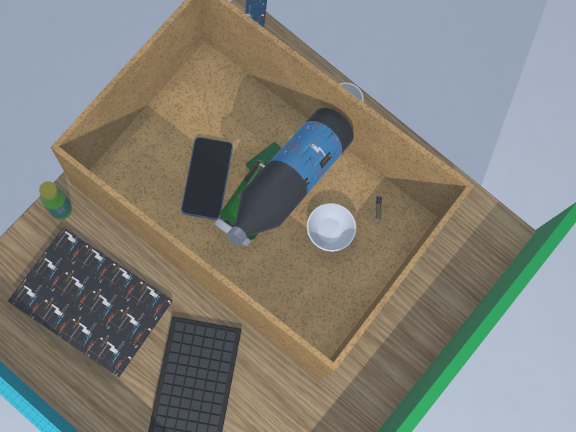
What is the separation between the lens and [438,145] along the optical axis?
9.127 feet

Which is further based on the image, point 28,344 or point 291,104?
point 291,104

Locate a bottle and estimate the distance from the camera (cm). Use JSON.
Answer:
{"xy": [291, 174], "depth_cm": 154.9}

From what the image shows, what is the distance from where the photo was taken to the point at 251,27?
1.61 metres

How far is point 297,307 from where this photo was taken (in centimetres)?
170.1

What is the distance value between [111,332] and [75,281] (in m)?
0.12

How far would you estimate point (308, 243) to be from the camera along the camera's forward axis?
173.3 centimetres

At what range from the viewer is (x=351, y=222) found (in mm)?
1727

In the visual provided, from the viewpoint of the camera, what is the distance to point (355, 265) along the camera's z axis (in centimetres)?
172.9

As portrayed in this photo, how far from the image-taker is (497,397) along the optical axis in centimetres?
260.5

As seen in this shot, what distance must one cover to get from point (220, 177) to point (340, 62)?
46.92 inches

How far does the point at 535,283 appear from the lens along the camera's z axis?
269.7 centimetres

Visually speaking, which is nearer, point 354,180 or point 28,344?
point 28,344

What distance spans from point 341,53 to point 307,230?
1253 millimetres

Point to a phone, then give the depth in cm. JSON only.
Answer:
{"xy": [207, 178], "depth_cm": 174.2}

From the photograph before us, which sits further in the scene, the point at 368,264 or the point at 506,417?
the point at 506,417

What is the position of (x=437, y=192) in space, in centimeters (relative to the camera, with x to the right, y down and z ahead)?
(27.4, -4.3, 166.4)

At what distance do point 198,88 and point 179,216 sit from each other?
10.37 inches

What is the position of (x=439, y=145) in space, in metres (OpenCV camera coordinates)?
(0.464, -0.215, 2.782)
